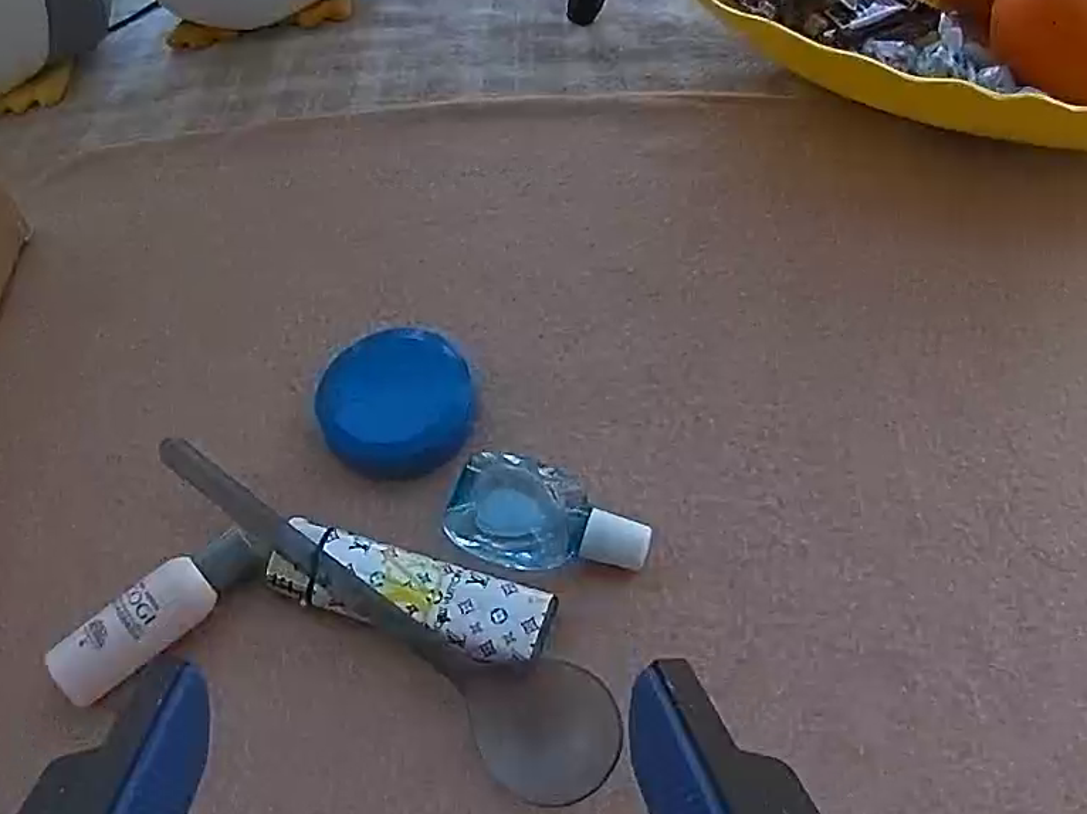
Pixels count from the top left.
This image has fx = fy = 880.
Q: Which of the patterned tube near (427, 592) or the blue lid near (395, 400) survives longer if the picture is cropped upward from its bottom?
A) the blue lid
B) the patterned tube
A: A
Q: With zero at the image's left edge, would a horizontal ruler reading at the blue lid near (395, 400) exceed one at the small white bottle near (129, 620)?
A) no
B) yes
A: B
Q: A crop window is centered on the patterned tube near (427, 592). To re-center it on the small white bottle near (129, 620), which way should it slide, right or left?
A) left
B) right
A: A
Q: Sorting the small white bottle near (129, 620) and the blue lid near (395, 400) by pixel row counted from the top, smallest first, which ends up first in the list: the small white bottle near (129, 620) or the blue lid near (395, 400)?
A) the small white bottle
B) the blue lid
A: B
